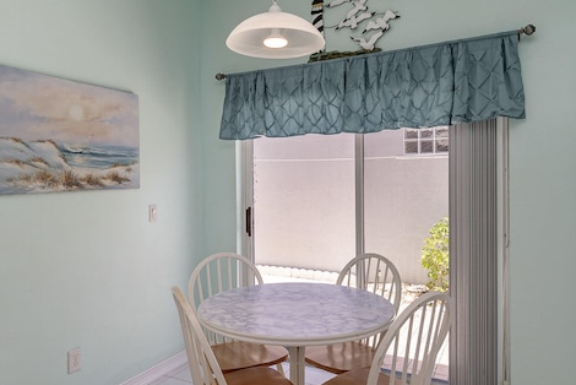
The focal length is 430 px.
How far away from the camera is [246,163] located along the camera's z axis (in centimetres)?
334

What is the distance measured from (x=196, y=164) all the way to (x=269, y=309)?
5.69 ft

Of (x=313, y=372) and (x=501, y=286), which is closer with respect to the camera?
(x=501, y=286)

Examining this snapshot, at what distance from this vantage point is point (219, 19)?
3.33m

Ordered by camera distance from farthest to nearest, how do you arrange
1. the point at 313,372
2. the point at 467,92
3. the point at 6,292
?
the point at 313,372 → the point at 467,92 → the point at 6,292

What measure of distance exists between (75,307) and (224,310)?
104 centimetres

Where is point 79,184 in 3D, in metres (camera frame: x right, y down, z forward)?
(-1.16, -0.04, 2.39)

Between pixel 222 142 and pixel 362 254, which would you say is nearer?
pixel 362 254

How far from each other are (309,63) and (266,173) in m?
0.91

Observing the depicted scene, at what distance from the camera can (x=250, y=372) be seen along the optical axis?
1904 mm

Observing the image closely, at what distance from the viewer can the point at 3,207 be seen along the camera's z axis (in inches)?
79.7

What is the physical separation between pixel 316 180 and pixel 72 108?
1.66 meters

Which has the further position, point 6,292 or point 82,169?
point 82,169

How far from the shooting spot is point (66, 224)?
2.34 meters

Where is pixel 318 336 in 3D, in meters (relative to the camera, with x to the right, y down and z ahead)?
(0.11, 0.52, 1.55)

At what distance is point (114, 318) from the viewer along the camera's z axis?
2626 millimetres

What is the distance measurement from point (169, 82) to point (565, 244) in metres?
2.64

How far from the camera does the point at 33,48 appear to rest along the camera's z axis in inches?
85.8

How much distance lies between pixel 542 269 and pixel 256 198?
1979mm

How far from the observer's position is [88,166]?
2450 mm

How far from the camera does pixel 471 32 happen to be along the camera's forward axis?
8.22 ft

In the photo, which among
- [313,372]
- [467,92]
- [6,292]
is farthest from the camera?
[313,372]

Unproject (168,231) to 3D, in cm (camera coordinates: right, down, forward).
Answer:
(-85, 28, 306)
